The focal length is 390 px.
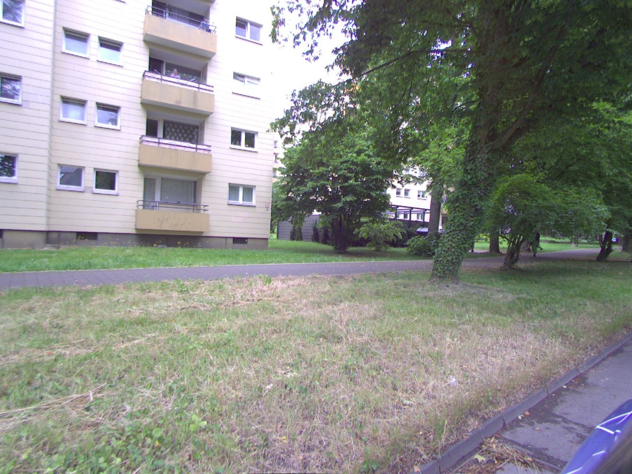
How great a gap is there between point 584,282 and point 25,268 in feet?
45.4

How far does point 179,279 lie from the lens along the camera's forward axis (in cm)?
753

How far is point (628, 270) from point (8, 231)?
74.6 ft

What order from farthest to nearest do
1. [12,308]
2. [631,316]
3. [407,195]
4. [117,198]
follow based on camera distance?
[407,195] > [117,198] > [631,316] > [12,308]

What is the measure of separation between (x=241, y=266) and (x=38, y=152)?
9.02m

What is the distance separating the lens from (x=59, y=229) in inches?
593

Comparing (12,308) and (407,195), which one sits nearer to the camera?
(12,308)

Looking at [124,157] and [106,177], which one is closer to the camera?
[124,157]

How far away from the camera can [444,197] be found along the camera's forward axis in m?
8.51

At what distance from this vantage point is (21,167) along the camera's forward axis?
13140mm

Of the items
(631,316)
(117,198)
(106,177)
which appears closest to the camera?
(631,316)

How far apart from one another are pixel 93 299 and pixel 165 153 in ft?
39.2

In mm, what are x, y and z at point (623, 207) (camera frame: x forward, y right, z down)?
(13004, 9738, -906)

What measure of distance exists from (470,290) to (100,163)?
583 inches

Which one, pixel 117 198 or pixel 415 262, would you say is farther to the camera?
pixel 117 198

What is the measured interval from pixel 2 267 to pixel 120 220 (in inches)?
319

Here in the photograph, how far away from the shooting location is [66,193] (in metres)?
15.2

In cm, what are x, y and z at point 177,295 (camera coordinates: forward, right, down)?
(611, -220, 89)

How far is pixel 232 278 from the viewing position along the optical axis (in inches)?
338

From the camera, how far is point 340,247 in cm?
1969

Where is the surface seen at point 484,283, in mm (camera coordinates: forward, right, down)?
(9592, 4002, 1067)

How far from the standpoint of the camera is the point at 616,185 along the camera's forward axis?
1289 centimetres

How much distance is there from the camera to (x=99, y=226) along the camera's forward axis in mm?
15852
